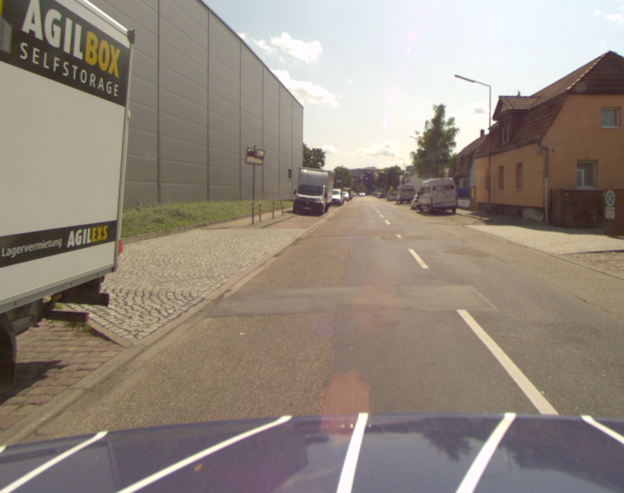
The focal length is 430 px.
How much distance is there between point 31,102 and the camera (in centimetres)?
326

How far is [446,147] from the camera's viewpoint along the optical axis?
175ft

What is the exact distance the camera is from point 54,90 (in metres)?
3.45

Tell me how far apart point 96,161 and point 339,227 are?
16385mm

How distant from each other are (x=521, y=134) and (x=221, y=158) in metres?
16.8

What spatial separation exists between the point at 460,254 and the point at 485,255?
59 centimetres

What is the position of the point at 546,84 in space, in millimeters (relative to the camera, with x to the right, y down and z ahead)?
(15671, -10708, 26157)

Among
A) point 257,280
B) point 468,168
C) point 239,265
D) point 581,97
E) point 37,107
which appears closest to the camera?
point 37,107

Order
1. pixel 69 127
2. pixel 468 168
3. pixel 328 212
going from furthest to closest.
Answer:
pixel 468 168
pixel 328 212
pixel 69 127

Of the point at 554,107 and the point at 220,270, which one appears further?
the point at 554,107

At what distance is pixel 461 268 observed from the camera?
8.49m

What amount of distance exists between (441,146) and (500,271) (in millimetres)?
48404

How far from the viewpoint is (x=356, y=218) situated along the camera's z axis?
87.1ft

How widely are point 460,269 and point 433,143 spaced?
46.1 meters

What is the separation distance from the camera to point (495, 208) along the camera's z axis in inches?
1063

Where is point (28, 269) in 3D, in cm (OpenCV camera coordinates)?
(-205, 14, 354)

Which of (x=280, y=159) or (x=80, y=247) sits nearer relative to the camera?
(x=80, y=247)

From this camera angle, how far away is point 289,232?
17785 millimetres

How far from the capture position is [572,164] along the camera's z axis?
1893cm

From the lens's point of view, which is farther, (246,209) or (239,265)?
(246,209)

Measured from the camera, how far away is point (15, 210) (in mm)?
3298

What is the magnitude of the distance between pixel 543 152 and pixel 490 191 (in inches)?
310

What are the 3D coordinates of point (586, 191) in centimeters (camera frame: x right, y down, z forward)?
(1228, -242, 1785)
